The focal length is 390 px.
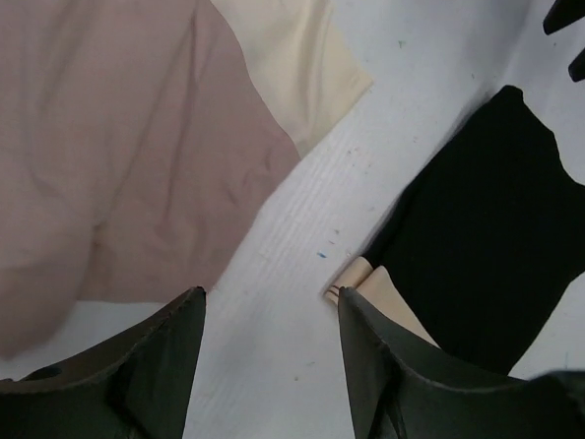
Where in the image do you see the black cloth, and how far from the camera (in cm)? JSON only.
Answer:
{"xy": [504, 207], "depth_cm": 30.1}

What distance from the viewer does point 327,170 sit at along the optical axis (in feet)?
0.794

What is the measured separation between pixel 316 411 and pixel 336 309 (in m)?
0.065

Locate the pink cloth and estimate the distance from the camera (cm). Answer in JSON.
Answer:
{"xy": [101, 156], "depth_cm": 17.6}

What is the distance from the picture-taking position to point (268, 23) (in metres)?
0.216

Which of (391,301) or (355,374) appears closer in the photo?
(355,374)

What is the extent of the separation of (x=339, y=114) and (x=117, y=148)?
0.130 m

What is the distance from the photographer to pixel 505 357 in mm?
297

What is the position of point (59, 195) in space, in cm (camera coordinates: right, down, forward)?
(-10.2, -1.1, 16.7)

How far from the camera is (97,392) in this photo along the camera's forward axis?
60mm

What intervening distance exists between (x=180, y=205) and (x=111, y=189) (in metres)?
0.035

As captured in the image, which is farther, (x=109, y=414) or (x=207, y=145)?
(x=207, y=145)

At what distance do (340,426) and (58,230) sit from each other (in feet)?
0.659

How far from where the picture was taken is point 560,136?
0.338 metres

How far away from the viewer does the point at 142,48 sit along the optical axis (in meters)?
0.190

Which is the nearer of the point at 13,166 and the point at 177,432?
the point at 177,432

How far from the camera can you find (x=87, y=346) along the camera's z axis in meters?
0.186

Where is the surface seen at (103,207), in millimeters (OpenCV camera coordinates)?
(-86, -6, 174)

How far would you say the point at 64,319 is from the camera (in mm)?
175
